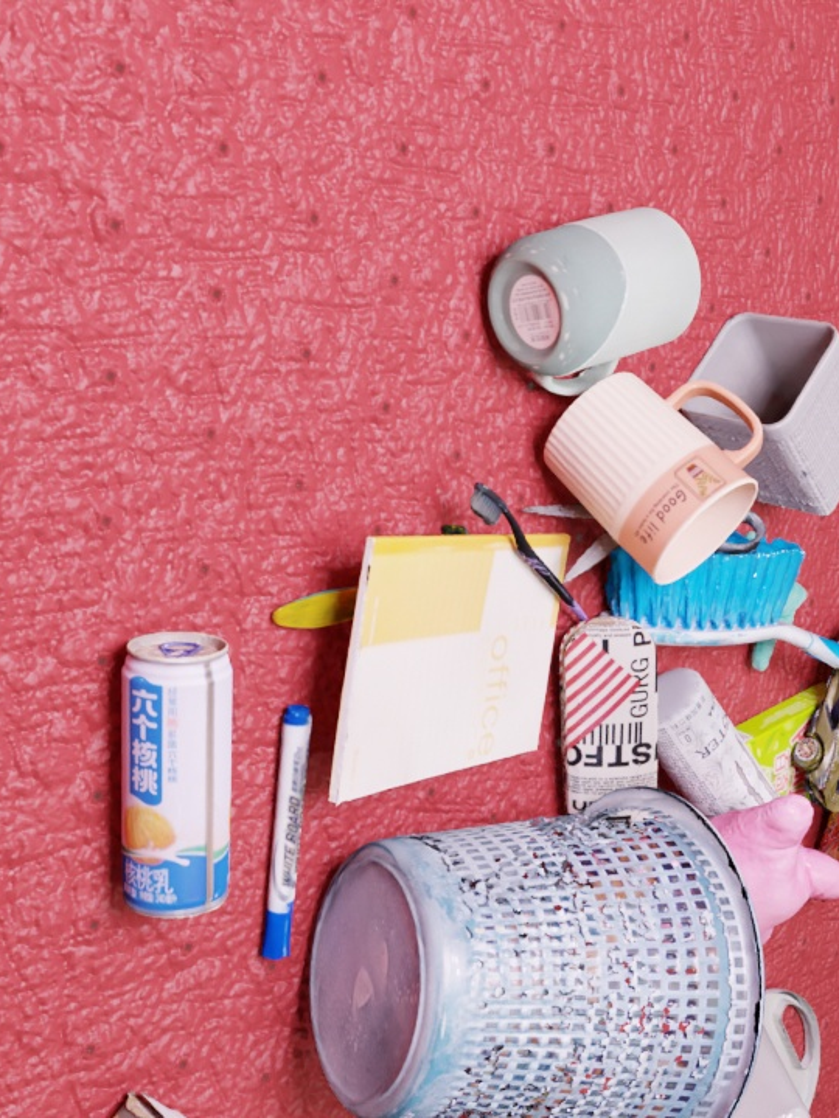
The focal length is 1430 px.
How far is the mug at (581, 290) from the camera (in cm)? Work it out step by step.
Endpoints: (500, 345), (689, 237)
Real span ≈ 12.8 cm
Span in the image = sqrt((689 - 500)^2 + (345 - 237)^2) = 218 px
Depth = focal length * real span / span in the image = 1430 * 12.8 / 218 = 84.0 cm
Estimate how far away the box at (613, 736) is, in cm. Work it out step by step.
Endpoints: (604, 613), (608, 793)
Real span ≈ 11.9 cm
Span in the image = sqrt((608 - 604)^2 + (793 - 613)^2) = 180 px
Depth = focal length * real span / span in the image = 1430 * 11.9 / 180 = 94.5 cm
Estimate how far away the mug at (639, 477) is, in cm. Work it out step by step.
Endpoints: (577, 396), (724, 543)
Real span ≈ 12.6 cm
Span in the image = sqrt((724 - 577)^2 + (543 - 396)^2) = 208 px
Depth = focal length * real span / span in the image = 1430 * 12.6 / 208 = 86.6 cm
